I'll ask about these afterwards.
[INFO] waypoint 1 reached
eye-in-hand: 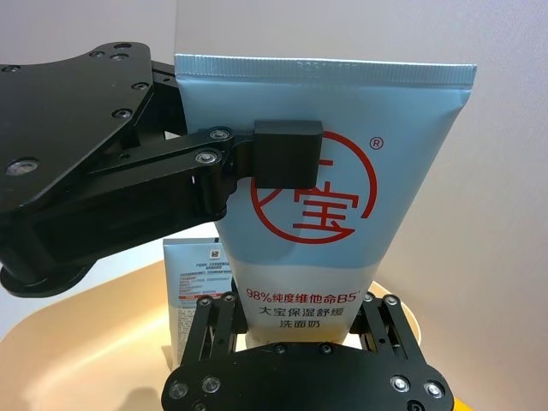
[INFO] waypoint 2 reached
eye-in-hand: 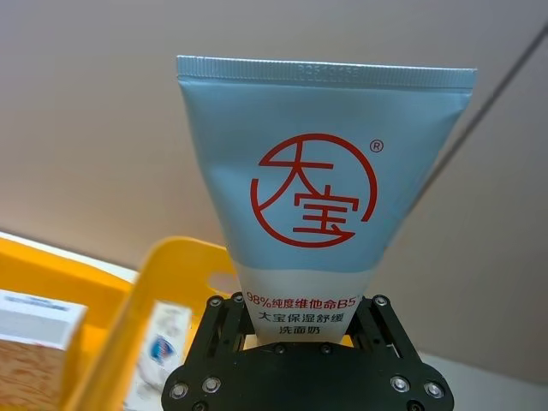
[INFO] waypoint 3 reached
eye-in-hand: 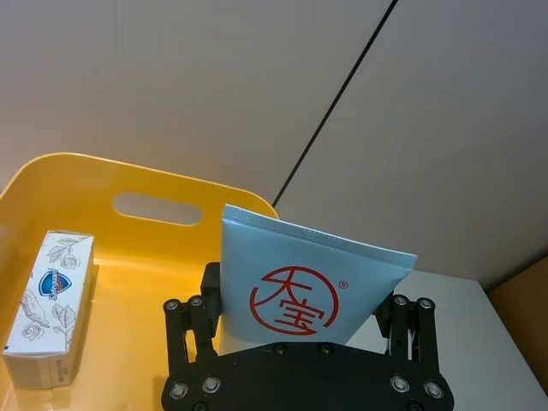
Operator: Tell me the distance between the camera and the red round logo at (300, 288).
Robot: Its depth is about 141 millimeters.
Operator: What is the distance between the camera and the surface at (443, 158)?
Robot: It's roughly 371 millimeters from the lens.
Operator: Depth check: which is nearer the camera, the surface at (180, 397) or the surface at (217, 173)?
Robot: Pretty sure it's the surface at (180, 397).
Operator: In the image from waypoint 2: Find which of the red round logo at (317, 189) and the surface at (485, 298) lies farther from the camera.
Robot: I'd go with the surface at (485, 298).
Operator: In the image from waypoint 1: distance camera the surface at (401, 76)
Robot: The camera is 80 millimeters from the surface at (401, 76).
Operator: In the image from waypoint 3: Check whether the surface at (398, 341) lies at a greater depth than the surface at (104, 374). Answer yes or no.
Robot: No.
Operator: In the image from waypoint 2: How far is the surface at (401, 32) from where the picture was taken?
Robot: It's 253 millimeters away.
